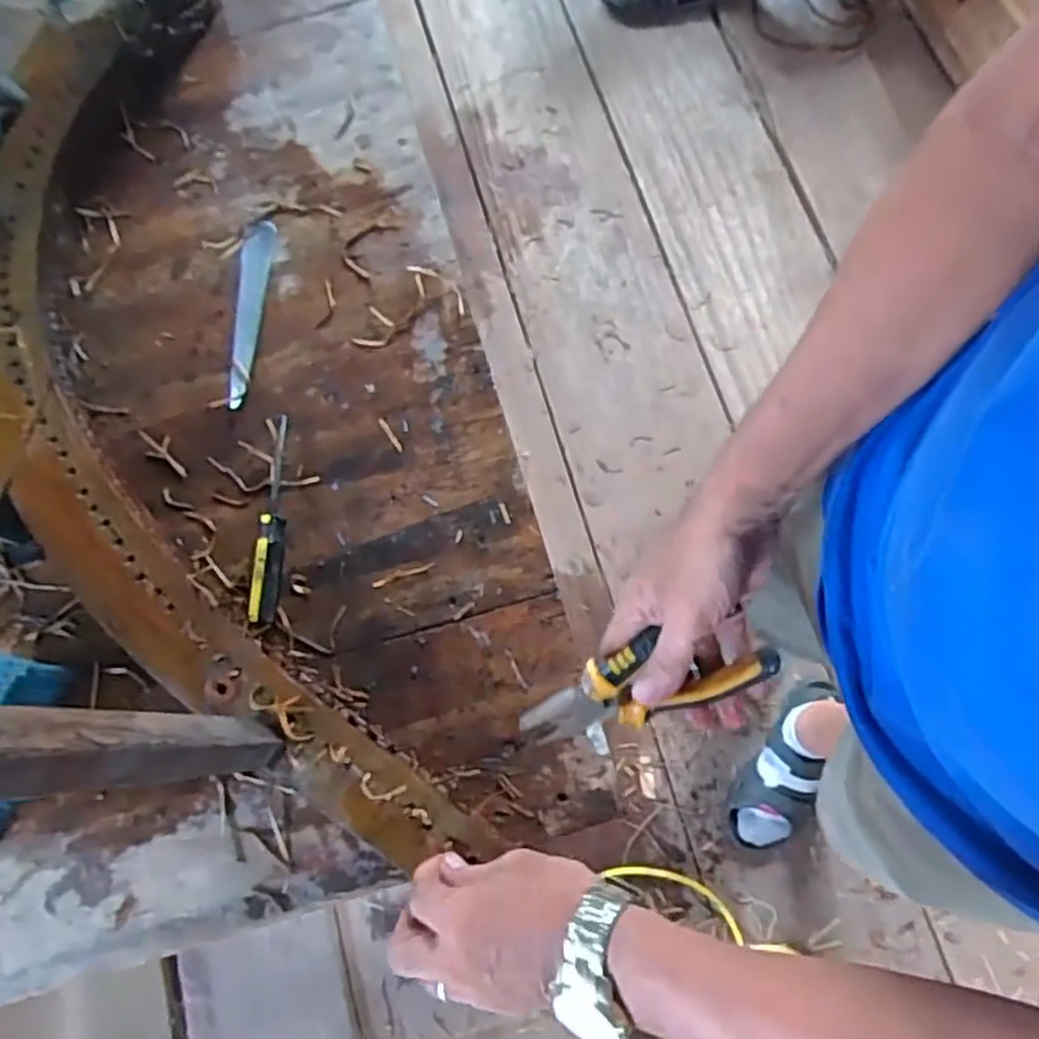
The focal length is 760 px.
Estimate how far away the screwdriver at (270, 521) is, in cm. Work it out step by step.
Edge pixels: (284, 414), (261, 627)
Actual span parallel to the image plane ≈ 17.1 cm
Span in pixels = √((284 − 261)² + (627 − 414)²) = 214 px
Depth = focal length × actual span / span in pixels = 760 × 17.1 / 214 = 60.7 cm
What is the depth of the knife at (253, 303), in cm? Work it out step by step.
Edge pixels: (265, 219), (230, 410)
Actual span parallel to the image plane ≈ 17.1 cm
Span in pixels = √((265 − 230)² + (410 − 219)²) = 194 px
Depth = focal length × actual span / span in pixels = 760 × 17.1 / 194 = 67.0 cm
